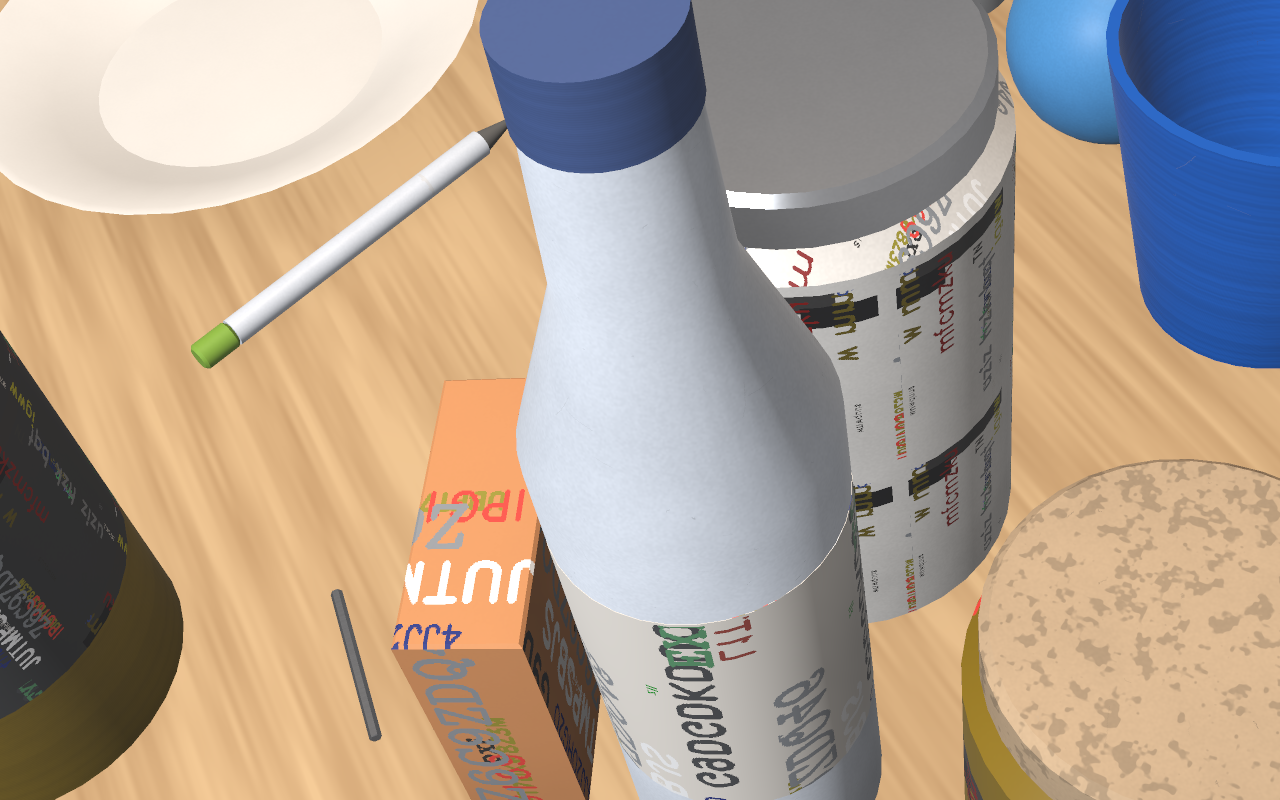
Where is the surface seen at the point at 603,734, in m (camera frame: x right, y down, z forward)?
(-0.009, 0.083, 0.430)

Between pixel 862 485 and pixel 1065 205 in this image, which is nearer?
pixel 862 485

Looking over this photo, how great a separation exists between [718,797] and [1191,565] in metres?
0.111

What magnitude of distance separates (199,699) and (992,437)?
0.713 ft

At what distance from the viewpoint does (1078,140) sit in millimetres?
531

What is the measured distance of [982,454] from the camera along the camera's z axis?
402 mm

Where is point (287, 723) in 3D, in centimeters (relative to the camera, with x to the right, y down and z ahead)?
(-9.1, 8.4, 44.7)

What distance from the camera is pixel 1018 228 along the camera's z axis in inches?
20.19

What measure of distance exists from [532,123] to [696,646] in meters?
0.117

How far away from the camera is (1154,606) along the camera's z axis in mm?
322

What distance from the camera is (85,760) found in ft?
1.444

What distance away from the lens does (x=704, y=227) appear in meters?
0.261

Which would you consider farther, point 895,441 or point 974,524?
point 974,524

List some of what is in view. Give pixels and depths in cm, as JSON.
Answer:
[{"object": "bottle", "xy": [680, 425], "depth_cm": 28.0}]

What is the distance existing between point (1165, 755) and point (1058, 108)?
248mm

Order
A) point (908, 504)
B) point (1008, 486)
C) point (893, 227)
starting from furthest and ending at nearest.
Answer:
1. point (1008, 486)
2. point (908, 504)
3. point (893, 227)

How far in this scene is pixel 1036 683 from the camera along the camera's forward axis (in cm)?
31.6

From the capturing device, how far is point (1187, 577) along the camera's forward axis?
12.78 inches
